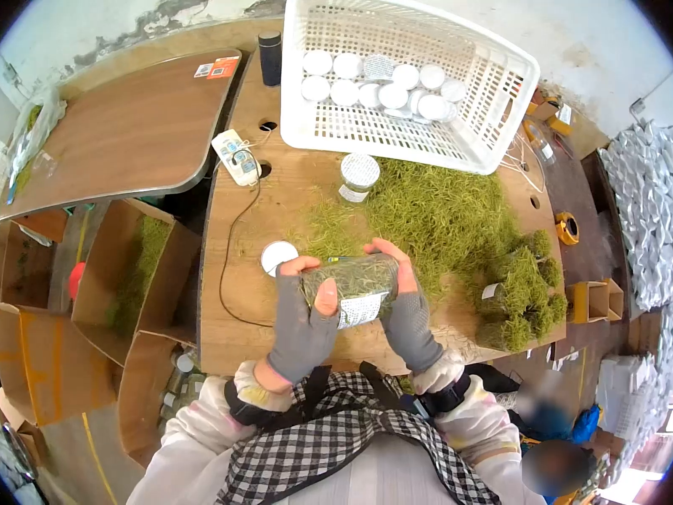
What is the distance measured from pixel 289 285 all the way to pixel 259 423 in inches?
7.55

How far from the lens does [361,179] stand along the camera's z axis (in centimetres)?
53.4

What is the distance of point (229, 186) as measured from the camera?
61.2cm

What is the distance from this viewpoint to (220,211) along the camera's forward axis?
0.590m

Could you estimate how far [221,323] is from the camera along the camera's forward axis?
1.756 ft

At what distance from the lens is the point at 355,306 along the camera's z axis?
0.951ft

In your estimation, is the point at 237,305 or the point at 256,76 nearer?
the point at 237,305

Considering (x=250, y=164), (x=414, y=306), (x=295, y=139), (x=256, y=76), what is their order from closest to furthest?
(x=414, y=306), (x=295, y=139), (x=250, y=164), (x=256, y=76)

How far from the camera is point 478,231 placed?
0.607m

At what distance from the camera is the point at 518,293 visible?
502 mm

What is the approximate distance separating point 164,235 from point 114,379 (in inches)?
41.12

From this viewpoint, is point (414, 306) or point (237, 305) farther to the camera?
point (237, 305)

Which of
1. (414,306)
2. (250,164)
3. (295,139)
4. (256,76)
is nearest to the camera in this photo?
(414,306)

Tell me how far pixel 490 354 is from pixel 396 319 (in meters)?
0.510

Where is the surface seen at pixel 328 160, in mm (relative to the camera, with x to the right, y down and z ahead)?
(-21, -244, 659)

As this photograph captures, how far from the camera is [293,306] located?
26.9 cm

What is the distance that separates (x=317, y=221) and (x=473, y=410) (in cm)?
50.6

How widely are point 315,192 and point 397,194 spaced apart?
20.3cm

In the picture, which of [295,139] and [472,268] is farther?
[472,268]

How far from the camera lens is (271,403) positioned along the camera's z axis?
0.256 metres

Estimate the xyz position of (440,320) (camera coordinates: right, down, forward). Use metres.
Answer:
(0.262, 0.170, 0.600)

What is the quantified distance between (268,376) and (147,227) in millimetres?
1323

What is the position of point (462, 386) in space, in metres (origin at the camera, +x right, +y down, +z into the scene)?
(0.168, 0.176, 0.280)
